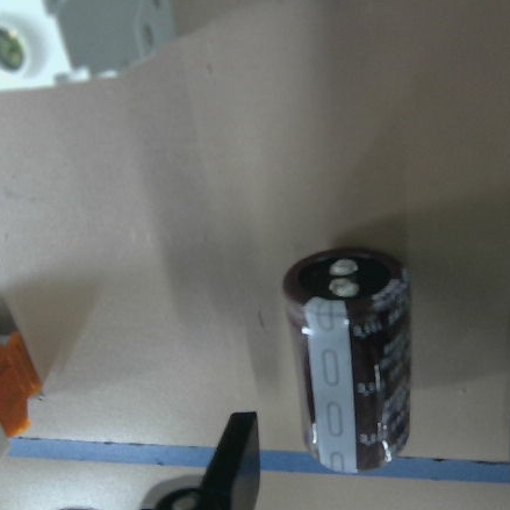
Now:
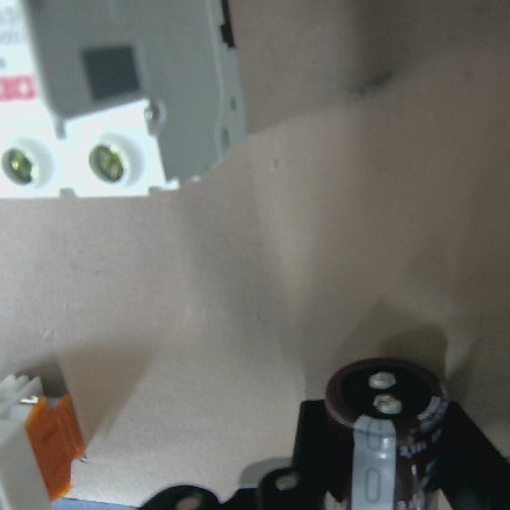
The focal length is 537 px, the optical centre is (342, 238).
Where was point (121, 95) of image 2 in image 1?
out of view
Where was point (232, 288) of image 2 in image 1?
[176, 209]
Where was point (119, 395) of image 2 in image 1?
[70, 329]
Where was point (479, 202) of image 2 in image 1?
[424, 102]
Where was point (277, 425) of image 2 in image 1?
[233, 350]
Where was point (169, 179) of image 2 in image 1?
[75, 67]
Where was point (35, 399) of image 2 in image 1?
out of view
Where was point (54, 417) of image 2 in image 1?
[3, 354]
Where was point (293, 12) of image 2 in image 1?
out of view
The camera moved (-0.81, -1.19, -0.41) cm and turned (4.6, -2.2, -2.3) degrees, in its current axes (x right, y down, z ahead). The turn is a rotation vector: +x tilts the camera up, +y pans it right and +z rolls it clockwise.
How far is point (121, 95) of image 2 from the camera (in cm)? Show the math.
Same point in image 1: out of view, so can't triangulate
Depth by eye ≈ 8.1 cm
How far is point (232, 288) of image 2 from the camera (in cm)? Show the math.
Same point in image 1: (176, 209)
Lens distortion: small
With the camera's turn undone = (176, 209) rotated by (-4.6, 2.2, 2.3) degrees = (199, 246)
Parallax in y = 246 - 288 = -42 px
Pixels from centre = 246 - 238 = 8 px
Depth = (focal length * move down - pixels from centre * move ahead) / parallax = (537 * (-1.19) - 8 * (-0.41)) / (-42) = (-639.03 - (-3.28)) / (-42) = -635.75 / (-42) = 15.1 cm
